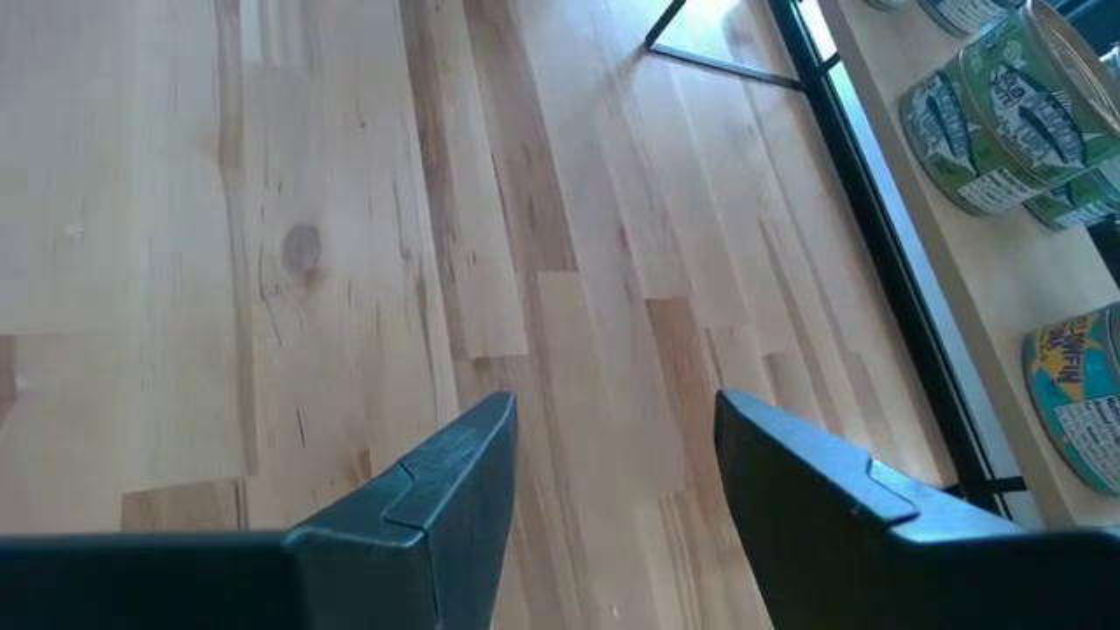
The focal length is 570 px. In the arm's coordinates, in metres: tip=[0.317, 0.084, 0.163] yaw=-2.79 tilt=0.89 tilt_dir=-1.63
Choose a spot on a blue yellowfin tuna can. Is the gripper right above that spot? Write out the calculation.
Blue yellowfin tuna can: pixel (1071, 368)
Spot straight below the gripper: (418, 503)
Error right in the image ≈ 0.241 m
Error up in the image ≈ 0.053 m
Image right, in the arm's axes = (cos(yaw), sin(yaw)) = (cos(-2.79), sin(-2.79)) = (-0.939, -0.344)
Image up, in the arm's axes = (-sin(yaw), cos(yaw)) = (0.344, -0.939)
Move = error right × image right + error up × image up = 0.241 × (-0.939, -0.344) + 0.053 × (0.344, -0.939) = (-0.208, -0.133) m
New position = tip + move = (0.317, 0.084) + (-0.208, -0.133) = (0.109, -0.049) m
Length of the move = √((-0.208)² + (-0.133)²) = 0.247 m
Lined up (within 0.02 m)? 0.247 ≥ 0.02, so no
